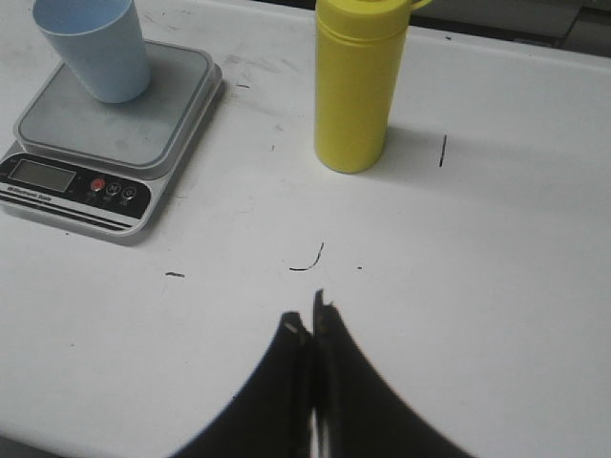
**Question:** Is the point at (136,259) more than 900mm from where the picture was taken? True or false?
**Answer:** false

**Question:** Say how far the point at (67,155) is from the point at (153,152). Answer in millimeters.
**Answer:** 74

**Question:** whether the point at (352,125) is farther from the viewer than the point at (223,166)
True or false?
**Answer:** false

